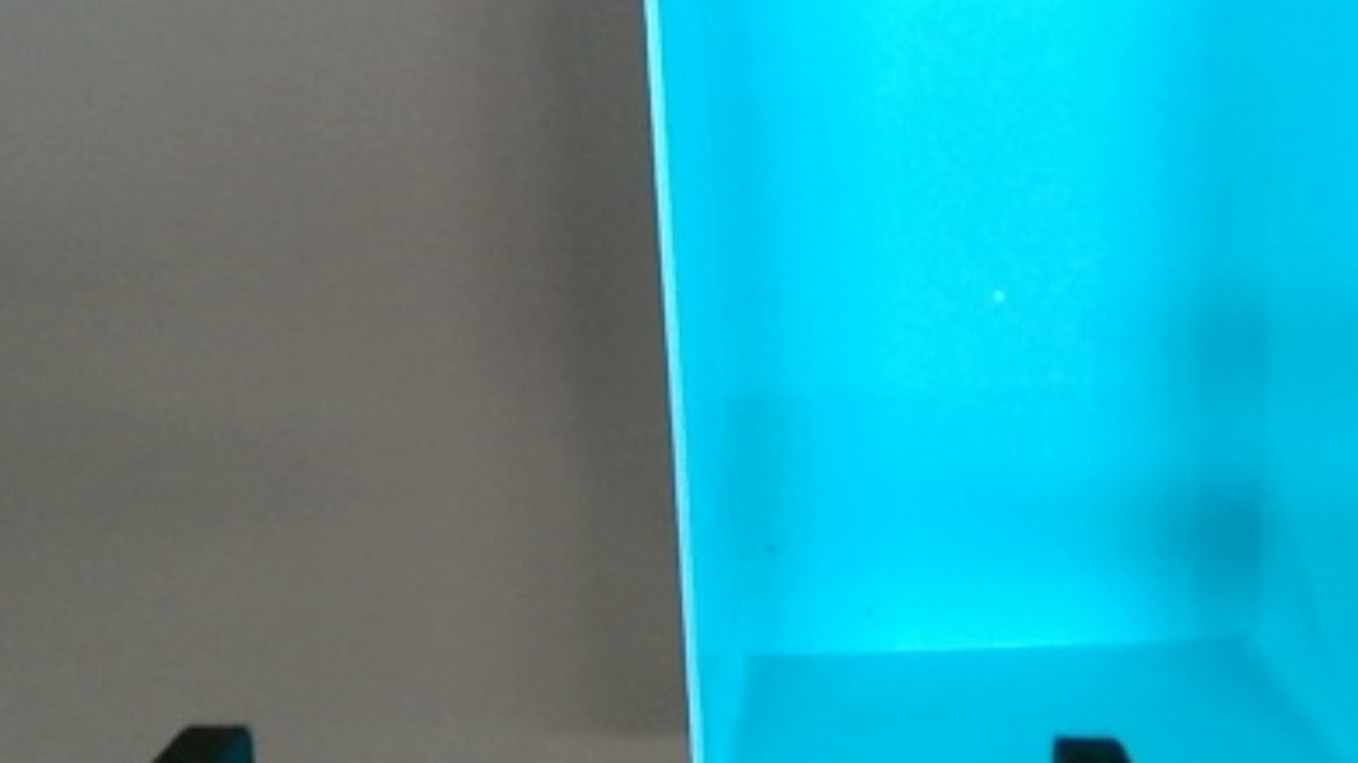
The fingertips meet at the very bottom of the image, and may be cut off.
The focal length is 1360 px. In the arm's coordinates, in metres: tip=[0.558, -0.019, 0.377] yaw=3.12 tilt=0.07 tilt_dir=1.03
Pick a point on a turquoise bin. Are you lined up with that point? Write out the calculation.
Turquoise bin: at (1037, 148)
Spot straight below the gripper: (749, 251)
Offset right in the picture ≈ 0.113 m
Offset up in the picture ≈ 0.039 m
Picture right, in the arm's axes = (cos(yaw), sin(yaw)) = (cos(3.12), sin(3.12)) = (-1.000, 0.022)
Picture up, in the arm's axes = (-sin(yaw), cos(yaw)) = (-0.022, -1.000)
Move = offset right × picture right + offset up × picture up = 0.113 × (-1.000, 0.022) + 0.039 × (-0.022, -1.000) = (-0.114, -0.037) m
New position = tip + move = (0.558, -0.019) + (-0.114, -0.037) = (0.444, -0.056) m
Distance to move = √((-0.114)² + (-0.037)²) = 0.120 m
Lined up (within 0.02 m)? 0.120 ≥ 0.02, so no
